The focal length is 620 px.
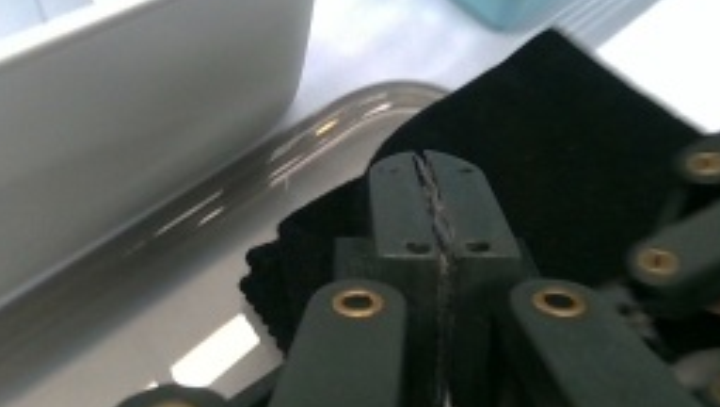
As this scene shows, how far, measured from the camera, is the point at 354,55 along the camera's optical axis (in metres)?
0.214

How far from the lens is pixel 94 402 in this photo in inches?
5.68

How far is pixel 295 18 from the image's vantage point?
14.8cm

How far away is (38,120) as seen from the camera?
0.111 m

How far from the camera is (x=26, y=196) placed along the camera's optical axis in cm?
12.5

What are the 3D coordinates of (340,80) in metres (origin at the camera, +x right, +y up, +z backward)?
(-0.007, 0.042, -0.207)

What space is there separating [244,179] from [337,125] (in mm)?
35

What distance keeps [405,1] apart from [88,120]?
0.147m

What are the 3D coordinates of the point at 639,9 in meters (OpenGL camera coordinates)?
(0.116, 0.080, -0.249)

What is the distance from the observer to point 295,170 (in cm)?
18.3

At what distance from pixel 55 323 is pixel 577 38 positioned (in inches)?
7.99

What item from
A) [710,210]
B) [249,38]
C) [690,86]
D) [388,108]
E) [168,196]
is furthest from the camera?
[690,86]

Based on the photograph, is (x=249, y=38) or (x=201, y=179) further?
(x=201, y=179)

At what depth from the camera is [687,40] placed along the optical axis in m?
0.243

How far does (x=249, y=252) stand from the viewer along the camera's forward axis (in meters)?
0.165

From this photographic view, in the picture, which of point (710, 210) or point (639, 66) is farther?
point (639, 66)

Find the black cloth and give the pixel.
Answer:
(580,148)

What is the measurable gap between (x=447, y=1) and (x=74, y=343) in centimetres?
17.5
